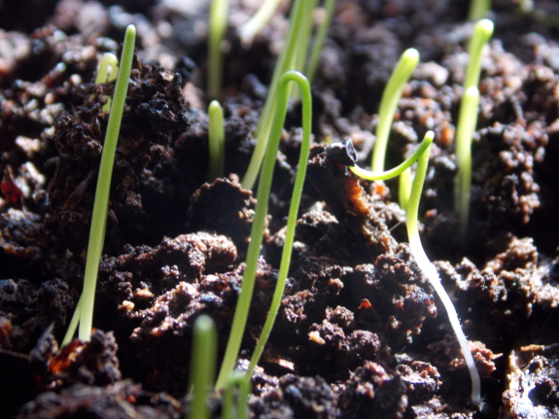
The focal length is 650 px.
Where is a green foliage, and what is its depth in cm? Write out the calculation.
Location: (103, 194)
Endpoints: (80, 337), (132, 25)
Span in the image = √((132 − 80)² + (337 − 25)²) = 316 px
Real span ≈ 3.1 cm
Depth = focal length × real span ÷ span in the image = 650 × 3.1 ÷ 316 = 6.4 cm
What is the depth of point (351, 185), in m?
0.074
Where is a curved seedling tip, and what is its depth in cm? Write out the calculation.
Location: (392, 104)
Endpoints: (372, 169), (410, 48)
Span in the image = √((410 − 372)² + (169 − 48)²) = 127 px
Real span ≈ 1.7 cm
Depth = focal length × real span ÷ span in the image = 650 × 1.7 ÷ 127 = 8.7 cm
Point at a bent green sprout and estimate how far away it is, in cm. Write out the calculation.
Location: (260, 228)
Endpoints: (225, 386), (300, 74)
Span in the image = √((300 − 225)² + (386 − 74)²) = 321 px
Real span ≈ 3.0 cm
Depth = focal length × real span ÷ span in the image = 650 × 3.0 ÷ 321 = 6.1 cm
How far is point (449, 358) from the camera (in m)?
0.072
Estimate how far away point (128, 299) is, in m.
0.070
